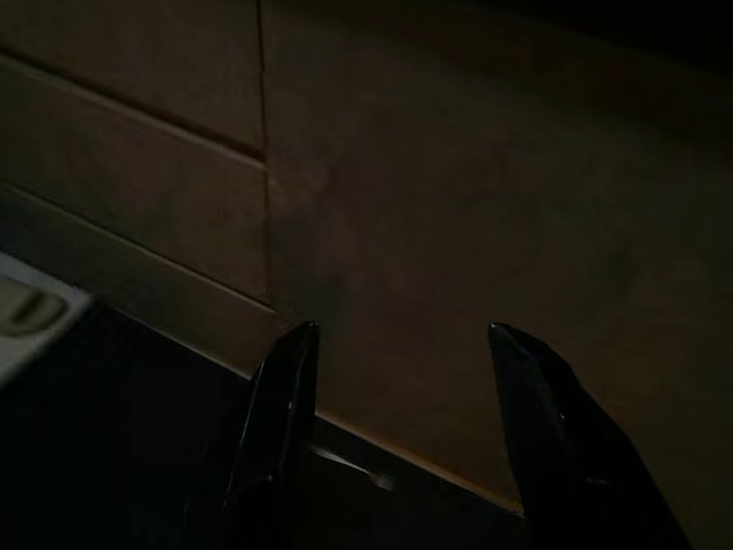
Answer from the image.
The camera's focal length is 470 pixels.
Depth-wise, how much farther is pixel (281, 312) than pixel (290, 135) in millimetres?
204
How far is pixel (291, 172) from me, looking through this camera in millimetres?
432
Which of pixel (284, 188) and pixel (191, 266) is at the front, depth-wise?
pixel (284, 188)
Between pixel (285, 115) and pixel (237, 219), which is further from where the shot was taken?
pixel (237, 219)
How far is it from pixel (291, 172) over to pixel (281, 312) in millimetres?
233
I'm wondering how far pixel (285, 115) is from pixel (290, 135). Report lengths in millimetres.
19
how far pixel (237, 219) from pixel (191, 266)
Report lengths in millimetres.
165
